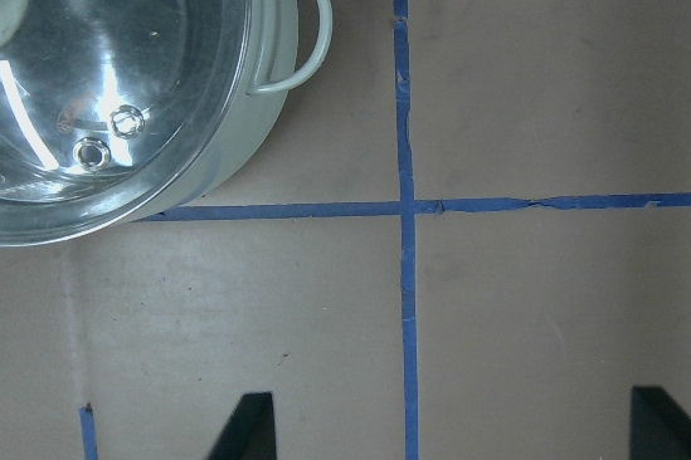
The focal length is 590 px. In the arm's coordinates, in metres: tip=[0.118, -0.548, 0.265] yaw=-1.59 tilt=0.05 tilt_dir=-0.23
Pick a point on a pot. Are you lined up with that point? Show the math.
Pot: at (258, 130)
Where the gripper would land: (419, 246)
Error right in the image ≈ -0.091 m
Error up in the image ≈ 0.083 m
Image right, in the arm's axes = (cos(yaw), sin(yaw)) = (cos(-1.59), sin(-1.59)) = (-0.019, -1.000)
Image up, in the arm's axes = (-sin(yaw), cos(yaw)) = (1.000, -0.019)
Move = error right × image right + error up × image up = -0.091 × (-0.019, -1.000) + 0.083 × (1.000, -0.019) = (0.085, 0.089) m
Goal = tip + move = (0.118, -0.548) + (0.085, 0.089) = (0.203, -0.459) m
Distance to move = √(0.085² + 0.089²) = 0.123 m
Lined up (within 0.02 m)? 0.123 ≥ 0.02, so no
